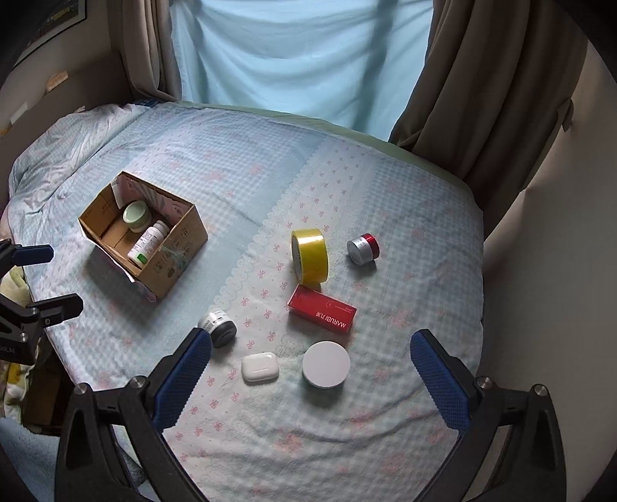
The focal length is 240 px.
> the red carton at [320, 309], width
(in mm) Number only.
47
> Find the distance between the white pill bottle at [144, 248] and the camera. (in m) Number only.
0.393
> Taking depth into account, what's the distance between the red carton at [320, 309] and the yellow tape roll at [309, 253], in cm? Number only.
8.8
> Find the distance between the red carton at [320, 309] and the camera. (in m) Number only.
0.362
